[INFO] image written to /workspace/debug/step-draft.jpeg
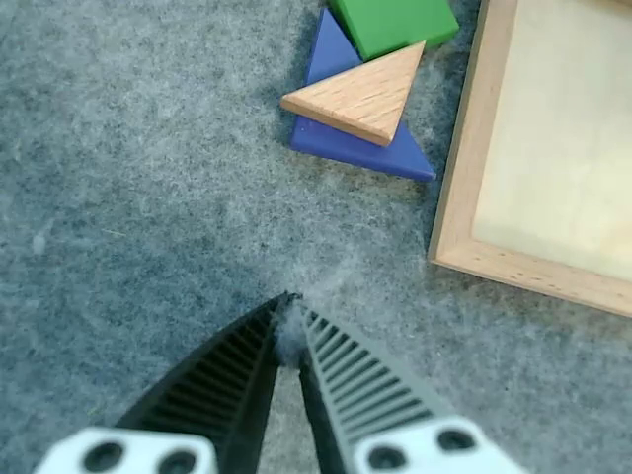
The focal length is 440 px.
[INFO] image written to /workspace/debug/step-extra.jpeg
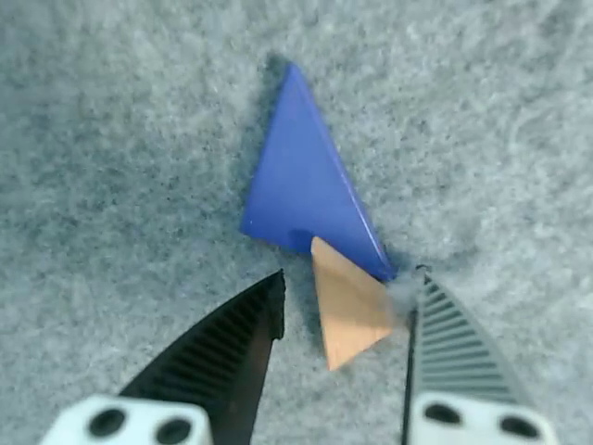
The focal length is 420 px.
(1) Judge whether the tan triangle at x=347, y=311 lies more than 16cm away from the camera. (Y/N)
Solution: N.
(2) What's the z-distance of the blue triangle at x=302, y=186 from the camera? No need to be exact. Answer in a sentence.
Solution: The blue triangle at x=302, y=186 appears at a camera distance of 12cm.
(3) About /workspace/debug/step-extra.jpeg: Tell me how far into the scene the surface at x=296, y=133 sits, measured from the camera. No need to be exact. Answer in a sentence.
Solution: Measured from the camera, the surface at x=296, y=133 is 11cm away.
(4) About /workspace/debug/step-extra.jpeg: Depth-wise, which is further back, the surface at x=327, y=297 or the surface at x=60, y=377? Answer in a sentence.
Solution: Between the surface at x=327, y=297 and the surface at x=60, y=377, the one lying at greater depth is the surface at x=60, y=377.
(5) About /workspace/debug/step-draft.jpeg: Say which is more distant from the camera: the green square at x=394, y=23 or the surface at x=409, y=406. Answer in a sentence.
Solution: Out of the green square at x=394, y=23 and the surface at x=409, y=406, the one further from the camera is the green square at x=394, y=23.
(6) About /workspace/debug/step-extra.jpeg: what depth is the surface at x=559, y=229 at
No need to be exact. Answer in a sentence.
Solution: The distance from the camera to the surface at x=559, y=229 comes out to 12cm.
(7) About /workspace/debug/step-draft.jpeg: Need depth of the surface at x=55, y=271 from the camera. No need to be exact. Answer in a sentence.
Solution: From where the picture was taken, the surface at x=55, y=271 is about 13cm away.
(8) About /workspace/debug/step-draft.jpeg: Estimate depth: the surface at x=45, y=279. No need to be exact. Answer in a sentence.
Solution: By my estimate, the surface at x=45, y=279 is 13cm from the camera.
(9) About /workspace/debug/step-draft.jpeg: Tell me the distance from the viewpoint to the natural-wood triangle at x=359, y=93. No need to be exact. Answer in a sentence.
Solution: The depth of the natural-wood triangle at x=359, y=93 is 13cm.
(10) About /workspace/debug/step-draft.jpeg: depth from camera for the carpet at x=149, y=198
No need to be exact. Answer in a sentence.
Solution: The image puts the carpet at x=149, y=198 at a depth of 14cm.
